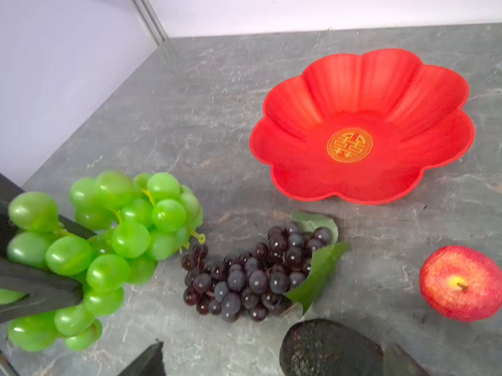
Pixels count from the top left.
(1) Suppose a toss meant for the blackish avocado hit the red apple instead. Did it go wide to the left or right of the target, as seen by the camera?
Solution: right
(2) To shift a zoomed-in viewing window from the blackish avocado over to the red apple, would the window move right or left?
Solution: right
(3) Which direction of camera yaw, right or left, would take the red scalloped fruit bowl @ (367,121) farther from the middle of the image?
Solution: left
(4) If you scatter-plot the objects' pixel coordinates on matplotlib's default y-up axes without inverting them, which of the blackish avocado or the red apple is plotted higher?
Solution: the blackish avocado
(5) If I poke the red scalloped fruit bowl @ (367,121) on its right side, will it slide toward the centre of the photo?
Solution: yes
